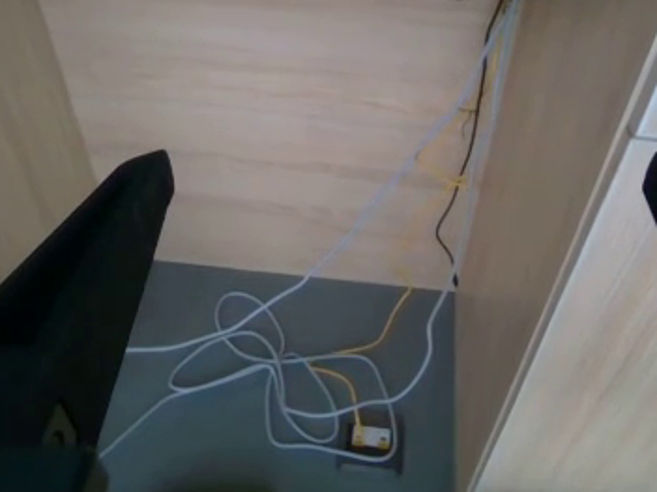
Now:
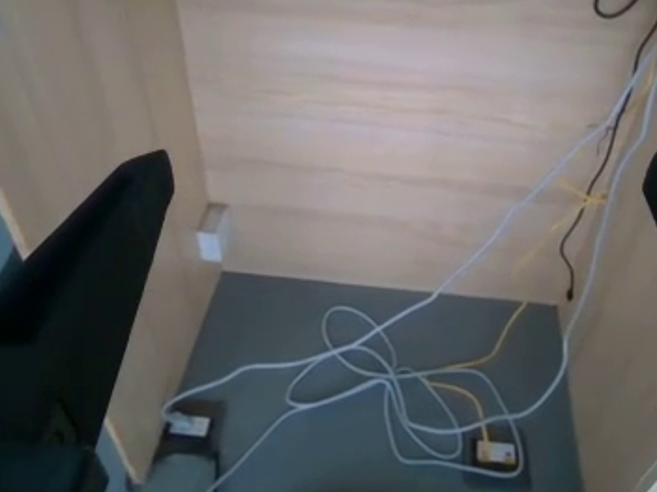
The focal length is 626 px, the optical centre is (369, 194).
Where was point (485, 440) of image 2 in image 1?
[359, 424]
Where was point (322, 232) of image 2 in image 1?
[213, 218]
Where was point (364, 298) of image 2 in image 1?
[255, 283]
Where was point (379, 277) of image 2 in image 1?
[275, 263]
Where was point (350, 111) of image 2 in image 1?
[221, 94]
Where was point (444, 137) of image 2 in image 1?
[317, 121]
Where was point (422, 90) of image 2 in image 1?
[287, 74]
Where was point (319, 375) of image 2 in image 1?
[204, 359]
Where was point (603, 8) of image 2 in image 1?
out of view
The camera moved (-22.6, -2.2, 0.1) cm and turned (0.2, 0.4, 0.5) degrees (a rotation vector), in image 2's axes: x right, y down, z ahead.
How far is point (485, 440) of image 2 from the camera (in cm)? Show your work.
Same point in image 1: (359, 424)
Lens distortion: small
Without the rotation = (359, 424) rotated by (-0.2, -0.4, -0.5) degrees = (357, 427)
Parallax in x = 357 − 485 = -128 px
Pixels from centre = 357 − 369 = -12 px
Depth = (focal length × move right − pixels from centre × move ahead) / parallax = (626 × (-22.6) − (-12) × 0.1) / (-128) = (-14147.6 − (-1.2)) / (-128) = -14146.4 / (-128) = 110.5 cm
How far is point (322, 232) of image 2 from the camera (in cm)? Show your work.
Same point in image 1: (213, 218)
Lens distortion: small
Without the rotation = (213, 218) rotated by (-0.2, -0.4, -0.5) degrees = (209, 222)
Parallax in x = 209 − 322 = -113 px
Pixels from centre = 209 − 369 = -160 px
Depth = (focal length × move right − pixels from centre × move ahead) / parallax = (626 × (-22.6) − (-160) × 0.1) / (-113) = (-14147.6 − (-16)) / (-113) = -14131.6 / (-113) = 125.1 cm
